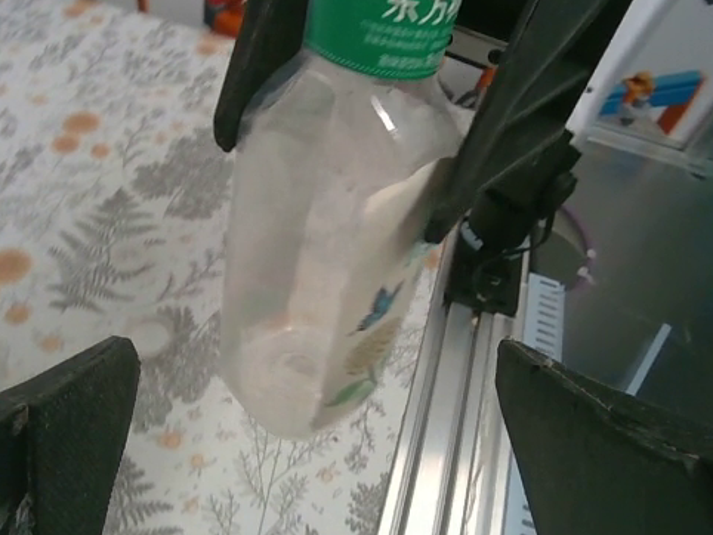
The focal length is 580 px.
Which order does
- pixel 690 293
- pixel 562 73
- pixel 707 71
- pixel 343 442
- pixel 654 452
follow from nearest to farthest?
pixel 654 452 → pixel 562 73 → pixel 343 442 → pixel 690 293 → pixel 707 71

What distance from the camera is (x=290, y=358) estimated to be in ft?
0.655

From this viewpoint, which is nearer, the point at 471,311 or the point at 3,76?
the point at 471,311

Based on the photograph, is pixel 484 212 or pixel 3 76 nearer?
pixel 484 212

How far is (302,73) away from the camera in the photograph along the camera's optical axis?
15.9 centimetres

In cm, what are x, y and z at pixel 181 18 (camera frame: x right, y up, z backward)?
(-27.4, 39.0, -88.8)

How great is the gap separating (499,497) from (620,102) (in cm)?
59.5

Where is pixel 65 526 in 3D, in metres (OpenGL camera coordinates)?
(-0.054, -0.048, -0.102)

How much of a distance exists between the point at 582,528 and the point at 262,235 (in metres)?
0.117

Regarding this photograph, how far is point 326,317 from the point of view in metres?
0.186

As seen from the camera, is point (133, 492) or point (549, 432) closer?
point (549, 432)

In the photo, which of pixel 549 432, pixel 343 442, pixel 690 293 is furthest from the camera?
pixel 690 293

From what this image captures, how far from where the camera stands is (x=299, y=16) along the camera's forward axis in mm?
174

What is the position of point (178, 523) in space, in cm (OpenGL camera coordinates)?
(-12.2, -17.6, -38.4)

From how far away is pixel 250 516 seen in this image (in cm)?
39.8

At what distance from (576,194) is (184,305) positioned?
48.1 centimetres

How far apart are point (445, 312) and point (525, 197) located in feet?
0.418

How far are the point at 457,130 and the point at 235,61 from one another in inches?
2.67

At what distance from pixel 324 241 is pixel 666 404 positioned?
48.1cm

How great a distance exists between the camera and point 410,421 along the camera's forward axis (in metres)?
0.473

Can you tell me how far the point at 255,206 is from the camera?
177 millimetres

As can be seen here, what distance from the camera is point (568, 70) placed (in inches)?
7.28

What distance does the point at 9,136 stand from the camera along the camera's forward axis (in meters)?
0.598
